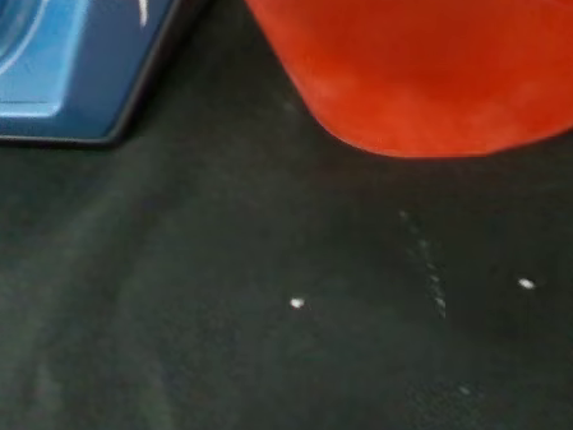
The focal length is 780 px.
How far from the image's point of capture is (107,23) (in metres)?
0.184

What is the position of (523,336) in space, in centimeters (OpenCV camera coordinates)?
(3.7, 1.9, 12.0)

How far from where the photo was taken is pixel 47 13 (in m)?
0.186

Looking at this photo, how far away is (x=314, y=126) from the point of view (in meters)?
0.173

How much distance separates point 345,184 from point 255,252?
0.023m

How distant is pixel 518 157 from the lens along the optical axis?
5.63 inches

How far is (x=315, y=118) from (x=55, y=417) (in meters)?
0.082

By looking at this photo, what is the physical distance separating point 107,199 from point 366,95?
73mm

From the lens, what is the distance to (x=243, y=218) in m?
0.165

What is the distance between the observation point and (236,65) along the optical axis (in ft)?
0.662

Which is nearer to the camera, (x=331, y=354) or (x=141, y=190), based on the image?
(x=331, y=354)

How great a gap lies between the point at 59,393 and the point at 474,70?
0.329ft

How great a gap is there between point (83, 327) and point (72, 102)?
5.1 centimetres

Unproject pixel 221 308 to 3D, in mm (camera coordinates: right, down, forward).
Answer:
(-13, 18, 152)

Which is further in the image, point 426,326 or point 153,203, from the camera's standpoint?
point 153,203

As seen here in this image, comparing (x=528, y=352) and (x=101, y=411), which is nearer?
(x=528, y=352)

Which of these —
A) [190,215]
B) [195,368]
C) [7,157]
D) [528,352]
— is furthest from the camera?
[7,157]

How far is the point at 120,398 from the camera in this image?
0.489ft

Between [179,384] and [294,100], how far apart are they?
7.3cm

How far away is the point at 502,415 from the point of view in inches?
4.50

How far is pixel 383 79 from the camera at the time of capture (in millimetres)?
143

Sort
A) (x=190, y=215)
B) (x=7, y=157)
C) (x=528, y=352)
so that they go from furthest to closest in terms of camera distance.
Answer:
(x=7, y=157) → (x=190, y=215) → (x=528, y=352)

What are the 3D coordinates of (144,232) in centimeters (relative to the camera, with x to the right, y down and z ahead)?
(-3.1, 0.4, 17.6)
